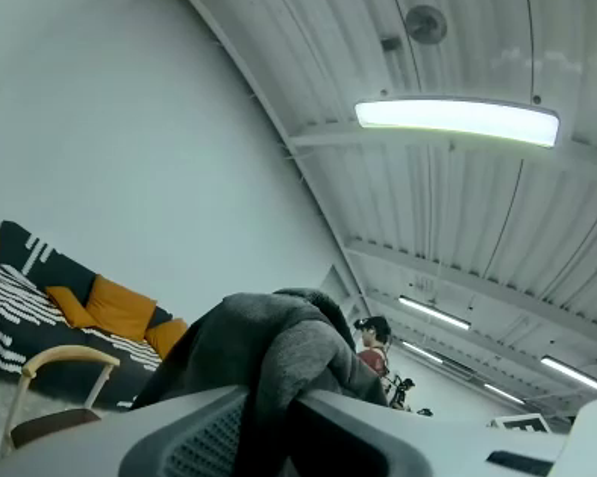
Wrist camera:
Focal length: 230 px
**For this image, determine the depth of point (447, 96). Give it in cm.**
Approximately 139.7 cm

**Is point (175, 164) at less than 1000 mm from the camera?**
No

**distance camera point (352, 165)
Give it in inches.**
Approximately 125.3 in

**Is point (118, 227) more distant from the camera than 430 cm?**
No

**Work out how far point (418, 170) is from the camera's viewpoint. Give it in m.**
Approximately 2.624 m

